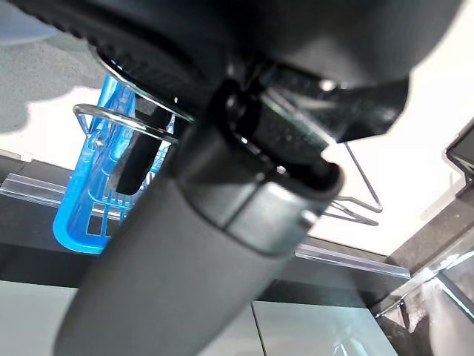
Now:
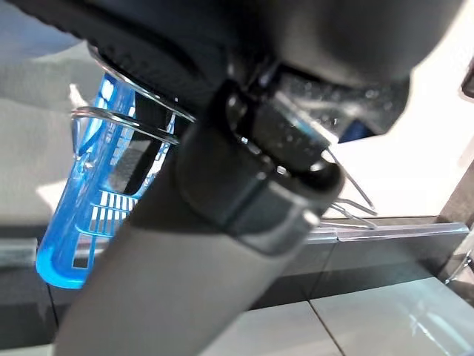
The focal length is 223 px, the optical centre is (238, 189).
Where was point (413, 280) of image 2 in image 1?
[349, 307]
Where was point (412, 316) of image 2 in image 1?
[337, 337]
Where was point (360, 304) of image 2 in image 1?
[296, 315]
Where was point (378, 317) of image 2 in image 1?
[307, 331]
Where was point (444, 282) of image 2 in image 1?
[375, 315]
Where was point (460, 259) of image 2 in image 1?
[394, 300]
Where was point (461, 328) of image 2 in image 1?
out of view
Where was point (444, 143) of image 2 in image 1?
[415, 195]
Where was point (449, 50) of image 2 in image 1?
[449, 113]
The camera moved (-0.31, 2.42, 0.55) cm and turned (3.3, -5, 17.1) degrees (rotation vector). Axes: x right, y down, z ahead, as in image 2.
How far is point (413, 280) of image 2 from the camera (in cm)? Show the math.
Match in image 1: (349, 307)
Lens distortion: small
Without the rotation = (349, 307) rotated by (-3.3, 5, -17.1) degrees = (413, 286)
Disparity in y = 286 − 280 = 6 px, too small to triangulate
Estimated depth ≈ 103.5 cm
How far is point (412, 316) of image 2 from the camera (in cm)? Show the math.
Match in image 1: (337, 337)
Lens distortion: small
Without the rotation = (337, 337) rotated by (-3.3, 5, -17.1) degrees = (411, 322)
Disparity in y = 322 − 316 = 6 px, too small to triangulate
Estimated depth ≈ 84.5 cm
